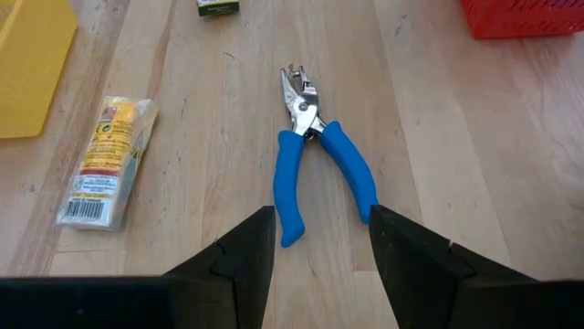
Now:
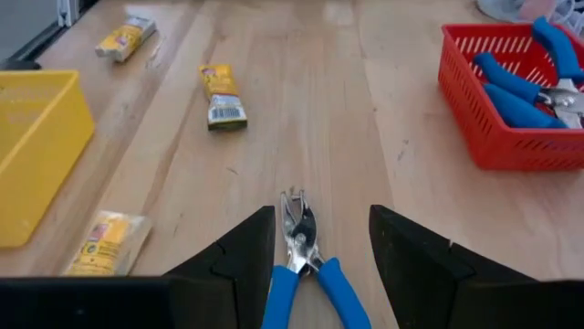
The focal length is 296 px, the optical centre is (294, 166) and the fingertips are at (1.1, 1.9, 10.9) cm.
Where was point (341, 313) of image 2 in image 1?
[344, 170]
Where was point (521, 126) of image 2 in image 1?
out of view
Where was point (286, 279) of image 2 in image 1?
[291, 143]
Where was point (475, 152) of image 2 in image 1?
[472, 21]
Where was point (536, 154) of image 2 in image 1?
[532, 16]
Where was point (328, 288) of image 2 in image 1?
[331, 148]
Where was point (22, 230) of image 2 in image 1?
[33, 120]
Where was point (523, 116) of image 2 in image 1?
out of view
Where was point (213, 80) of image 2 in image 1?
out of view
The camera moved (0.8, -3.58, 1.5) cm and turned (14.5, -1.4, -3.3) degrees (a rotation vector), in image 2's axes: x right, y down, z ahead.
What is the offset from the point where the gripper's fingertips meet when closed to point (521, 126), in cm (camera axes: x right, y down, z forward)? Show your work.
In image 1: out of view, so can't triangulate
Depth ≈ 22.2 cm
Right of the camera ≈ 17.2 cm
Down from the camera ≈ -3.0 cm
Offset = (right, down, depth) − fingertips = (17.2, -3.0, 22.2) − (1.1, 1.9, 10.9) = (16.1, -4.9, 11.3) cm
Between the fingers? no
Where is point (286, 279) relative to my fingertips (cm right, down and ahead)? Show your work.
In image 1: (291, 143)
Lens distortion: small
Corrected for the turn = (291, 143) rotated by (-14.5, 1.4, 3.3) degrees = (297, 219)
Shift in y = 219 − 279 = -60 px
Pixels from centre = 219 − 166 = 53 px
Depth = (focal length × move down − pixels from centre × move ahead) ÷ shift = (296 × (-3.58) − 53 × 1.5) ÷ (-60) = (-1059.68 − 79.5) ÷ (-60) = -1139.18 ÷ (-60) = 19.0 cm
Right of the camera = (x − centre x) × depth ÷ focal length = (286 − 294) × 19.0 ÷ 296 = -0.5 cm
Down from the camera = (y − centre y) × depth ÷ focal length = (279 − 166) × 19.0 ÷ 296 = 7.3 cm
Offset = (right, down, depth) − fingertips = (-0.5, 7.3, 19.0) − (1.1, 1.9, 10.9) = (-1.6, 5.4, 8.1) cm
Between the fingers? no
